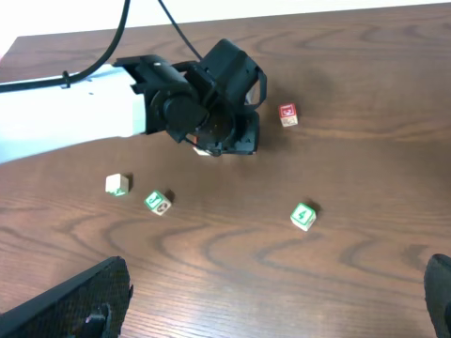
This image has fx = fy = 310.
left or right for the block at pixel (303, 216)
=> right
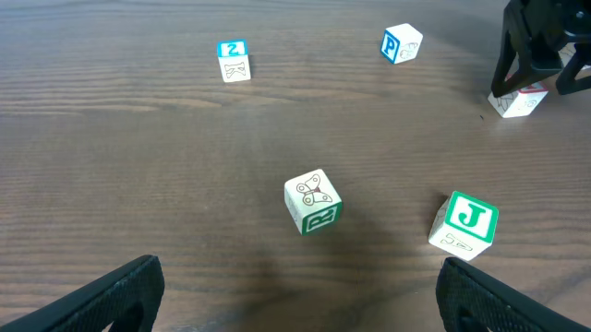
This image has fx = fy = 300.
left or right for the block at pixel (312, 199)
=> right
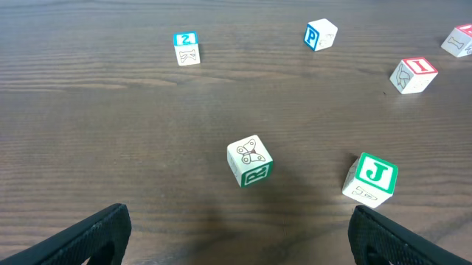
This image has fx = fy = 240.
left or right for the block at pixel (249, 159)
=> right
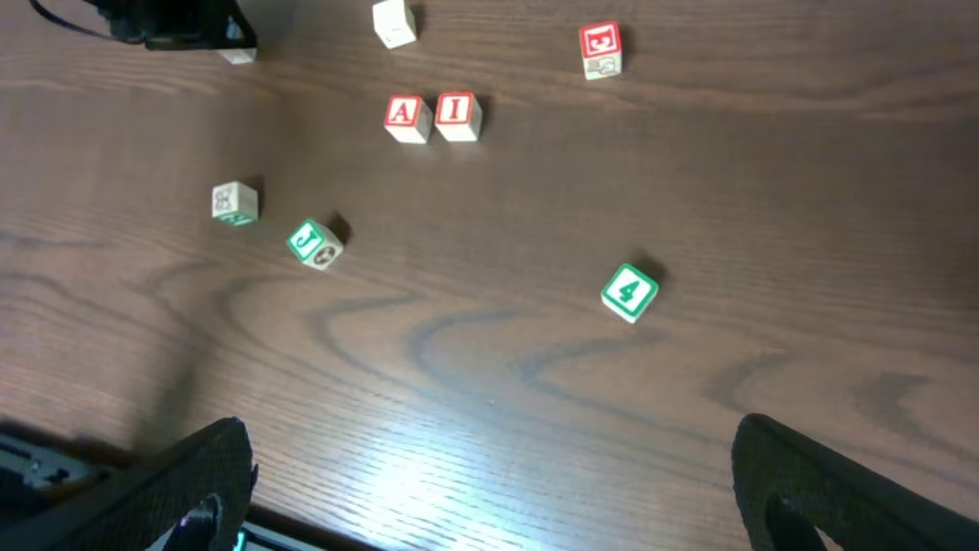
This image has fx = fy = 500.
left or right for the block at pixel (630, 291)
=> right
